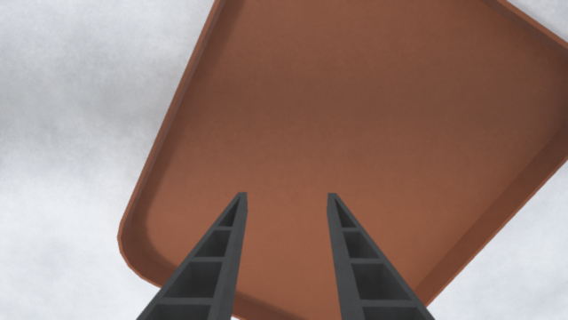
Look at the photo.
> At what distance from the camera does the tray at 357,127 appear? Answer in millimetres.
It's roughly 247 mm from the lens.
> The tray at 357,127 is how far from the point at 492,233? Answer in millimetres.
Around 124 mm.
> Tell me the distance between the camera and the point at 263,56. Answer in millimetres.
228 mm from the camera.
